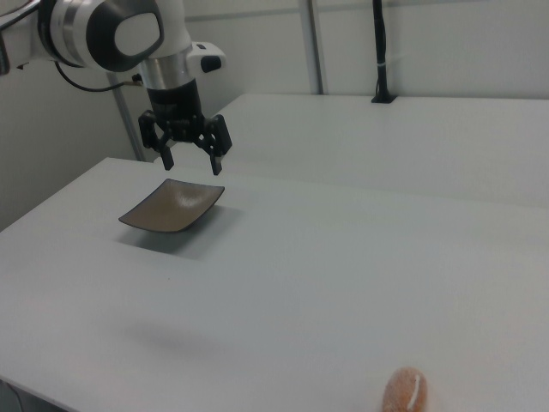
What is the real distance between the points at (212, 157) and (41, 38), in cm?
29.9
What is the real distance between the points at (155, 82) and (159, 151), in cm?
15.3
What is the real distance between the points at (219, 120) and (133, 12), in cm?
22.1
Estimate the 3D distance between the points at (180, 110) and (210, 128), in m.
0.055
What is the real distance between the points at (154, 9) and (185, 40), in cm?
7.8
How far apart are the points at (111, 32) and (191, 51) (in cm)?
15.1
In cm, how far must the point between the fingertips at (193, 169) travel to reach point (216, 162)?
5.7
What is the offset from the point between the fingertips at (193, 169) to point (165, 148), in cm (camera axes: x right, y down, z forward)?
-4.6, -3.5, -0.7
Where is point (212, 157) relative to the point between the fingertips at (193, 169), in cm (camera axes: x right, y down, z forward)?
3.8, -1.6, -4.5
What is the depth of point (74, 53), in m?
0.656
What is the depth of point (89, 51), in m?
0.634
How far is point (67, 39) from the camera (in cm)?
64.7
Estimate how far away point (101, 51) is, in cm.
63.4
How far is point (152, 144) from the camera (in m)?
0.877
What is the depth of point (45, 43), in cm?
67.9
